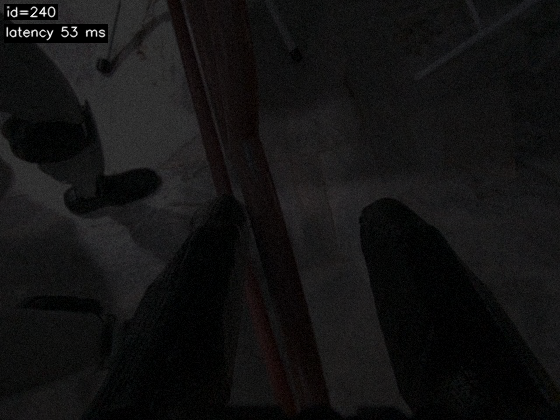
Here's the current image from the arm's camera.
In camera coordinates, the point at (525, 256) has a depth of 85 centimetres.
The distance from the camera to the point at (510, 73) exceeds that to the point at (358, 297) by 26 centimetres.
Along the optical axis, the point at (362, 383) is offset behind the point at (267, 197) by 61 centimetres.
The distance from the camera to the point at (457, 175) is 89 centimetres.
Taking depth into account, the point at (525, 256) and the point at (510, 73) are 54 centimetres apart.
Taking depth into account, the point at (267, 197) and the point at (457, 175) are 91 centimetres apart.
